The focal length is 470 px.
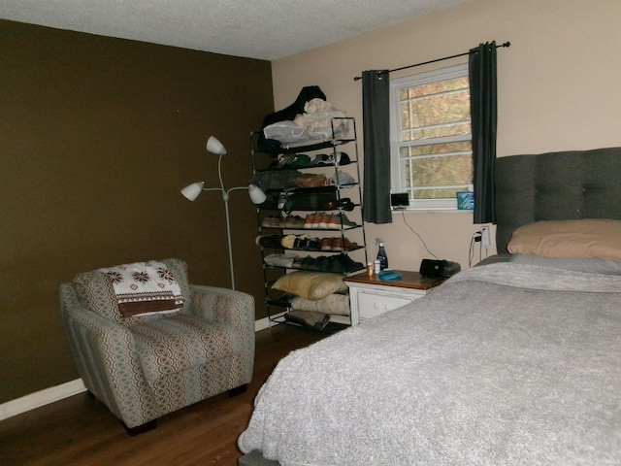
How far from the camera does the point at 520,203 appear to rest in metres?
2.95

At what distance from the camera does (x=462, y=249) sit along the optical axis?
11.2 ft

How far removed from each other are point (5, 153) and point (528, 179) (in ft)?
10.8

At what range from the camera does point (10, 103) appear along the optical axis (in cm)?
302

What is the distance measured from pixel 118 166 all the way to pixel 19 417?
1.78 m

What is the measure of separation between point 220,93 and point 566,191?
2.79m

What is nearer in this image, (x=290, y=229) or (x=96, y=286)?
(x=96, y=286)

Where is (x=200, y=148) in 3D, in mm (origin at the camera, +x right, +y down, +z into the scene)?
(-919, -708, 3957)

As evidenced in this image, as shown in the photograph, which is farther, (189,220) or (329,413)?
(189,220)

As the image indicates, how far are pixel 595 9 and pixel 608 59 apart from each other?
11.8 inches

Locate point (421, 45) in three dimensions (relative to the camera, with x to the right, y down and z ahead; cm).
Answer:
(81, -137, 346)

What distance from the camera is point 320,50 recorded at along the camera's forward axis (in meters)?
4.08

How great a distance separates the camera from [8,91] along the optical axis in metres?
3.01

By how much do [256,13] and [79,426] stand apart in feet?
9.14

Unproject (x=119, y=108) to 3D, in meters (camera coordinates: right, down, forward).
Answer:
(-1.41, -0.92, 3.50)

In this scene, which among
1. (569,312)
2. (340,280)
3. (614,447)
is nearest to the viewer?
(614,447)

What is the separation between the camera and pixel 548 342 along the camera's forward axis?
1.50 metres

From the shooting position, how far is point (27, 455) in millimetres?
2510

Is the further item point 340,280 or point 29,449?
point 340,280

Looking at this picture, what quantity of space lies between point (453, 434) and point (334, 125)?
9.75ft

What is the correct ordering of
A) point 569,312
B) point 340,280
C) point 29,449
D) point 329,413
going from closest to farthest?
point 329,413, point 569,312, point 29,449, point 340,280

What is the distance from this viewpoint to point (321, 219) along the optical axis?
3.83m

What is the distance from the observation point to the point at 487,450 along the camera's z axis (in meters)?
1.01
